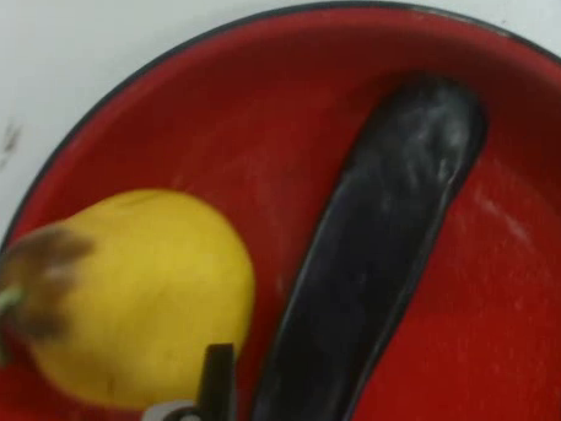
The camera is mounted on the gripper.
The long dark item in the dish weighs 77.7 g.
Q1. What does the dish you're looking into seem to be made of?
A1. Possibly enamelled metal

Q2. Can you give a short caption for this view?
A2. A yellow fruit and a dark eggplant rest in a red dish with a dark rim.

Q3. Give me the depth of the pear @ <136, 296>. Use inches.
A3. The range from the camera to the pear @ <136, 296> is 8.5 in.

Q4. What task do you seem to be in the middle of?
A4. You seem to be picking up or placing produce in a dish, though the photo alone doesn't show which.

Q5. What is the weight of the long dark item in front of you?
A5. 77.7 g

